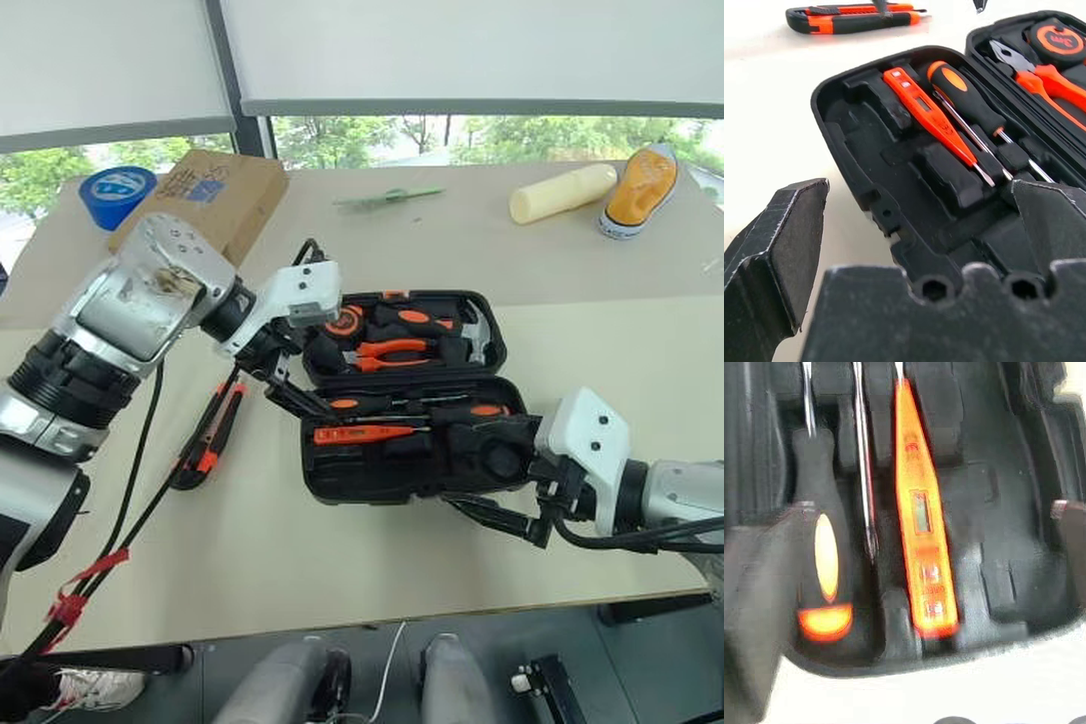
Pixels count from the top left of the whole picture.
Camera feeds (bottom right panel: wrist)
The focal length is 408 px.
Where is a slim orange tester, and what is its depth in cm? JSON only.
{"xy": [923, 535], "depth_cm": 15.7}
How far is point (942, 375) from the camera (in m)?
0.187
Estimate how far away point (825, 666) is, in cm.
14.0
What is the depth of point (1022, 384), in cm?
18.7
